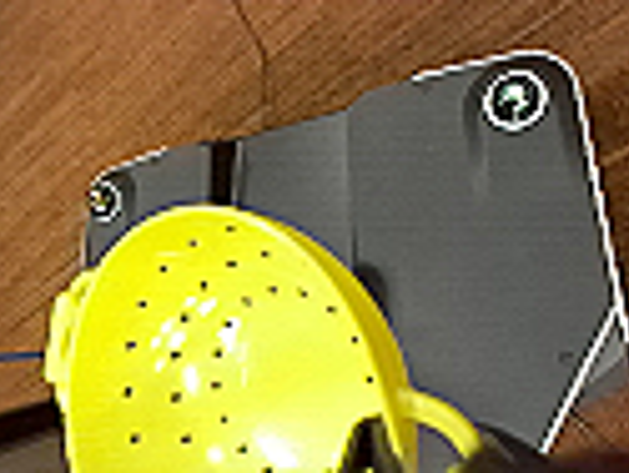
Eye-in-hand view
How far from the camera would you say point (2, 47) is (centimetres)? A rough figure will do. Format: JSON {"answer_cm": 122}
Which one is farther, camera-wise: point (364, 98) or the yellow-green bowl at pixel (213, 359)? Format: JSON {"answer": "point (364, 98)"}
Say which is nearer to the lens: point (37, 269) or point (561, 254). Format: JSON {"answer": "point (561, 254)"}
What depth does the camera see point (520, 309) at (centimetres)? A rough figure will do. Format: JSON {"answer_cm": 38}
